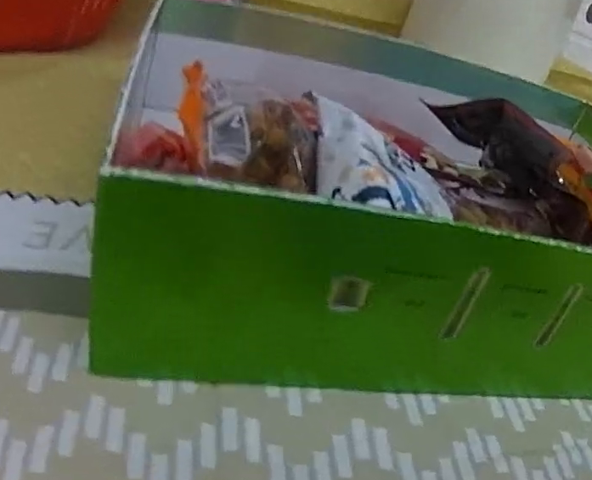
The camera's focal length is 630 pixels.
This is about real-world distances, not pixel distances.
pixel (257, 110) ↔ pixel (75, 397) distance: 11.2 centimeters
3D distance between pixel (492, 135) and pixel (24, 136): 22.7 centimeters
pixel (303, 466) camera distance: 17.7 centimeters
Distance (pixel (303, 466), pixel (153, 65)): 24.5 centimeters
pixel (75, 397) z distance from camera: 17.8 centimeters
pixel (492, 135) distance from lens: 27.2 centimeters
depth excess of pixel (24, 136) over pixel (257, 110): 8.0 centimeters
